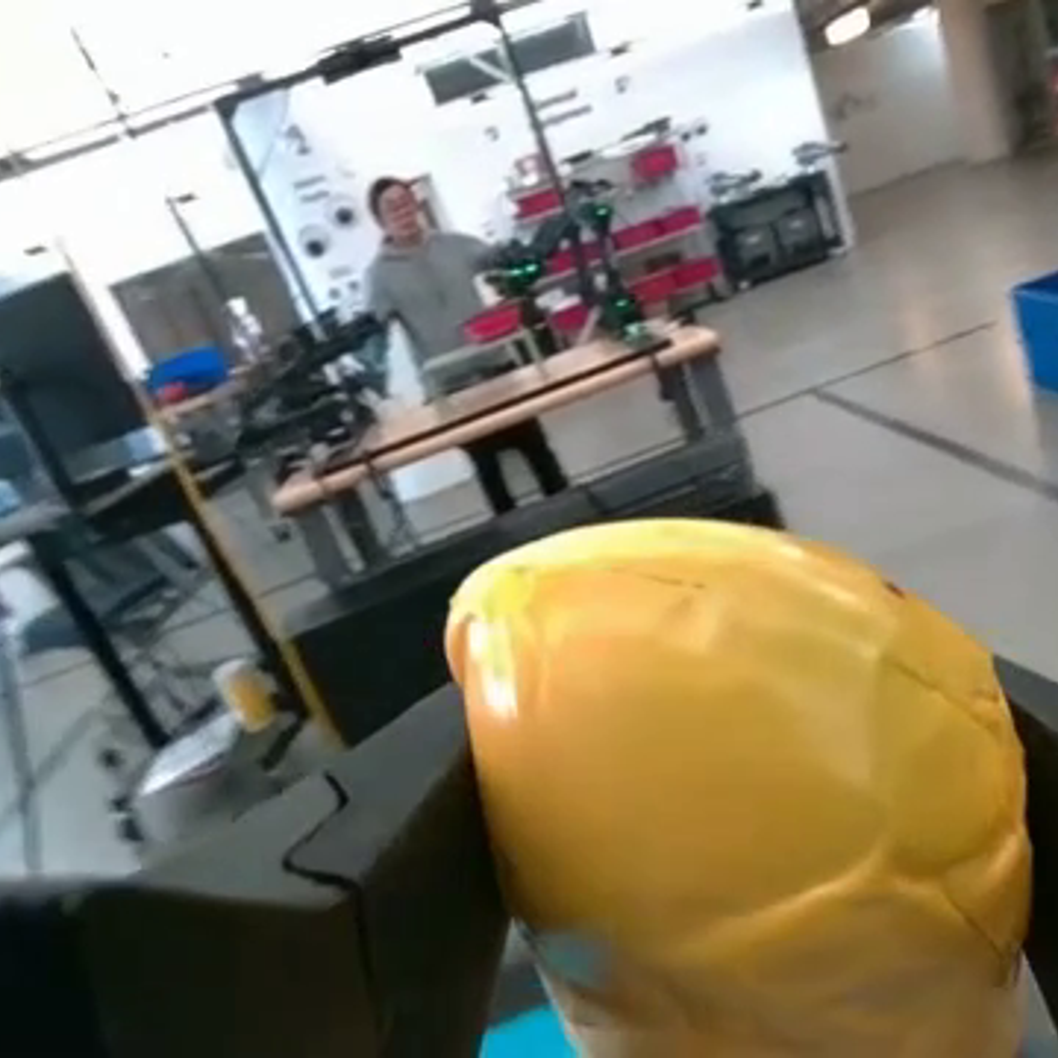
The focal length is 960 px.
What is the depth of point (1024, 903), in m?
0.08
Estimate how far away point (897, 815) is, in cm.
6.8
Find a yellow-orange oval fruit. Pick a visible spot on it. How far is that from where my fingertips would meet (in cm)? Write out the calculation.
Where the fingertips would meet: pixel (754, 703), depth: about 11.0 cm
Yellow-orange oval fruit: pixel (747, 739), depth: about 6.9 cm
Forward = object depth - fingertip depth = 6.9 - 11.0 = -4.1 cm
Right of the fingertips: about -0.4 cm
Down from the fingertips: about -0.5 cm
Distance = sqrt(forward^2 + right^2 + down^2) = sqrt((-4.1)^2 + (-0.4)^2 + (-0.5)^2) = 4.1 cm
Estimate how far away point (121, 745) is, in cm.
341.0
